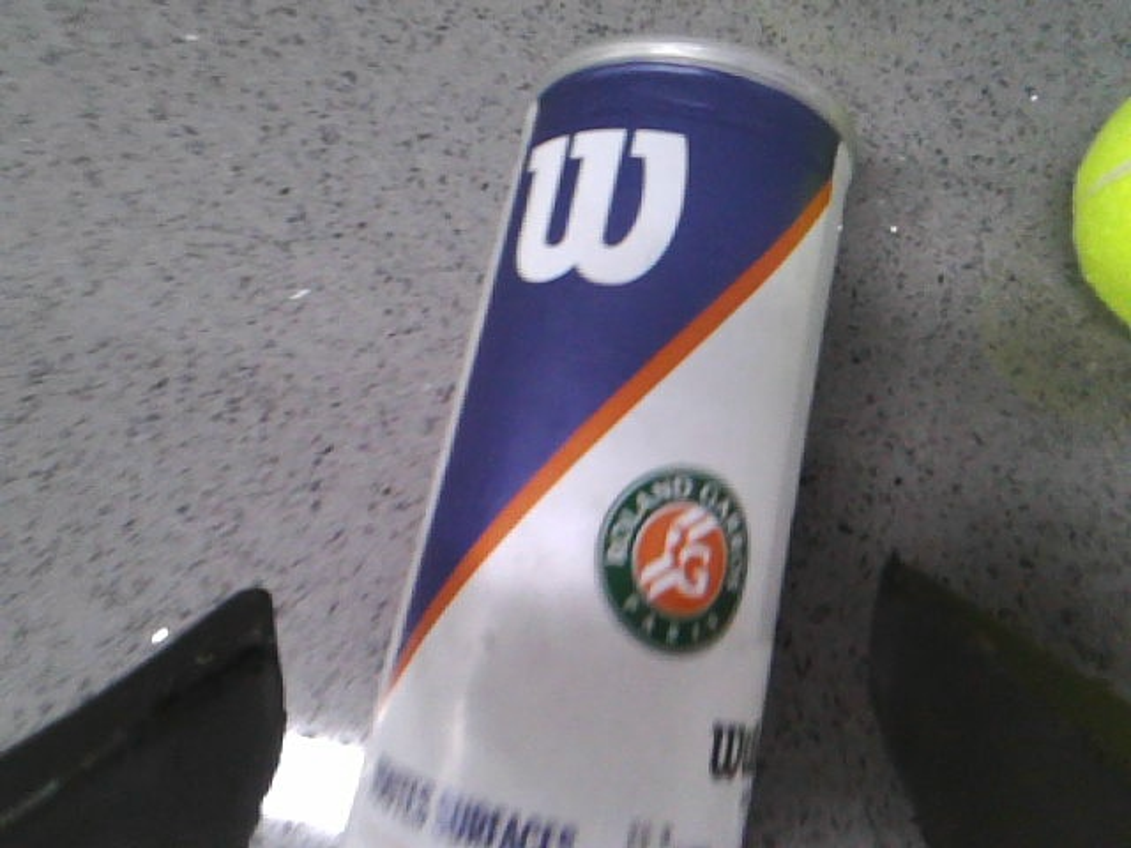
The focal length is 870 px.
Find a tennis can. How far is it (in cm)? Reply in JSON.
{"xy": [575, 675], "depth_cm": 14.1}
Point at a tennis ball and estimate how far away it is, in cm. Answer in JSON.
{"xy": [1101, 195], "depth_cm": 18.7}
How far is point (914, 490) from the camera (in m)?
0.21
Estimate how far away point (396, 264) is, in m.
0.24
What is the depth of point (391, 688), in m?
0.16
